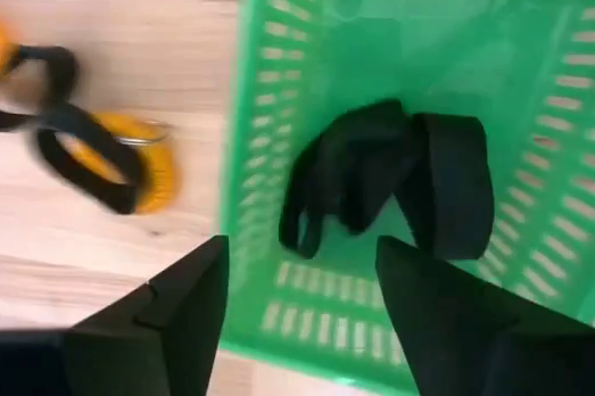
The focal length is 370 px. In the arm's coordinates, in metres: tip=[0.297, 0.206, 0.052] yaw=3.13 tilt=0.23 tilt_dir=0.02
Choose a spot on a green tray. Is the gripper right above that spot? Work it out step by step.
Green tray: at (546, 203)
Spot straight below the gripper: (321, 206)
Gap right in the image: about 0.078 m
Gap up in the image: about 0.006 m
Image right, in the arm's axes = (cos(yaw), sin(yaw)) = (cos(3.13), sin(3.13)) = (-1.000, 0.012)
Image up, in the arm's axes = (-sin(yaw), cos(yaw)) = (-0.012, -1.000)
Move = gap right * image right + gap up * image up = 0.078 * (-1.000, 0.012) + 0.006 * (-0.012, -1.000) = (-0.078, -0.005) m
New position = tip + move = (0.297, 0.206) + (-0.078, -0.005) = (0.219, 0.201) m
Distance to move = sqrt((-0.078)^2 + (-0.005)^2) = 0.078 m
Lined up (within 0.02 m)? 0.078 >= 0.02, so no
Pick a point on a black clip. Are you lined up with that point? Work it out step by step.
Black clip: at (388, 181)
Spot straight below the gripper: (321, 206)
Gap right in the image: about 0.023 m
Gap up in the image: about 0.012 m
Image right, in the arm's axes = (cos(yaw), sin(yaw)) = (cos(3.13), sin(3.13)) = (-1.000, 0.012)
Image up, in the arm's axes = (-sin(yaw), cos(yaw)) = (-0.012, -1.000)
Move = gap right * image right + gap up * image up = 0.023 * (-1.000, 0.012) + 0.012 * (-0.012, -1.000) = (-0.023, -0.012) m
New position = tip + move = (0.297, 0.206) + (-0.023, -0.012) = (0.274, 0.194) m
Distance to move = sqrt((-0.023)^2 + (-0.012)^2) = 0.026 m
Lined up (within 0.02 m)? 0.026 >= 0.02, so no
